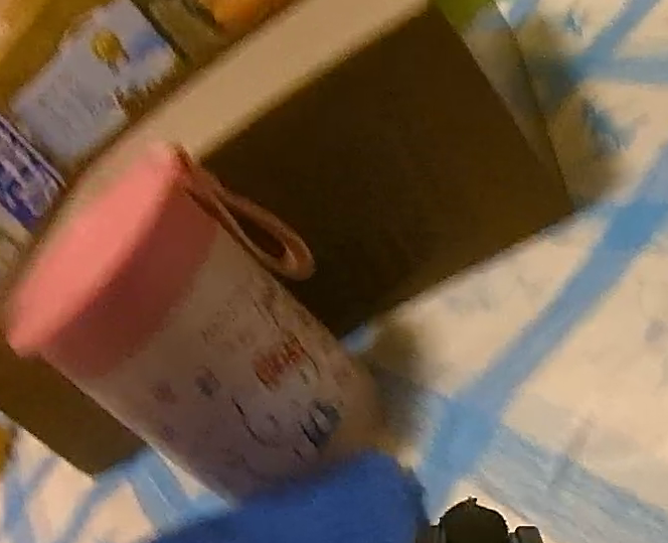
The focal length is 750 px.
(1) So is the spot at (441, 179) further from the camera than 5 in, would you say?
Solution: yes
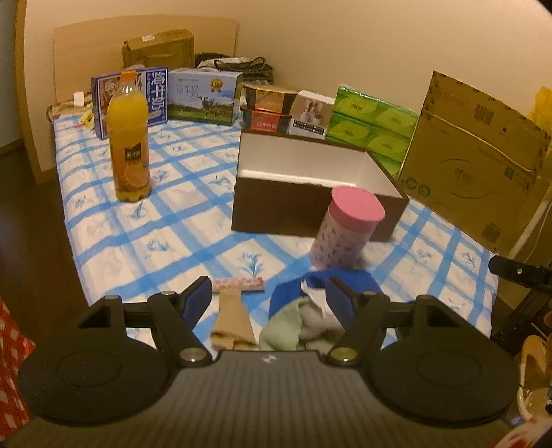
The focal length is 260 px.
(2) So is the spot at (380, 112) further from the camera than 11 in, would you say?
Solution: yes
